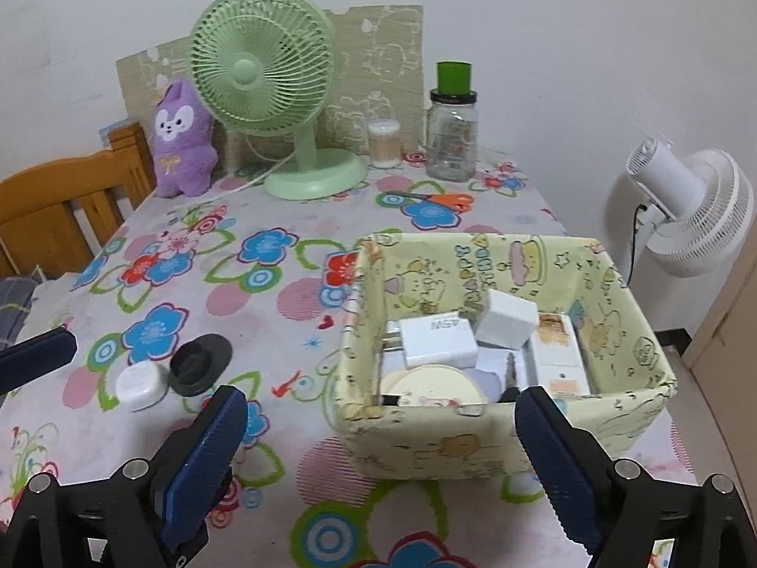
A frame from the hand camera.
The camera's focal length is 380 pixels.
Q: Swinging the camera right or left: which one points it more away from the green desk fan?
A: Right.
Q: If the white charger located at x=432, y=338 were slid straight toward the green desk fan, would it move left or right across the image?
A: Left.
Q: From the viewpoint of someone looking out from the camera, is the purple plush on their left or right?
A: Left.
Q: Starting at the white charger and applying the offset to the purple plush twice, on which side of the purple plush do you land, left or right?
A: Left.
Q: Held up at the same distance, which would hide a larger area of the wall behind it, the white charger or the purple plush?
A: The purple plush.
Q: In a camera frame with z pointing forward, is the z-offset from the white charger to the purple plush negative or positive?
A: Positive.
